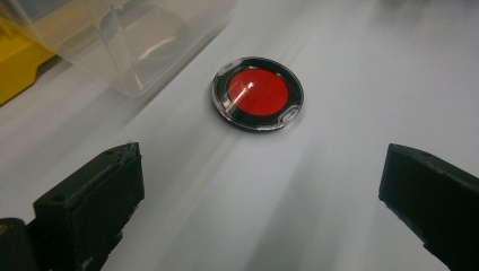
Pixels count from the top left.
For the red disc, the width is 41 millimeters.
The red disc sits 170 millimeters from the camera.
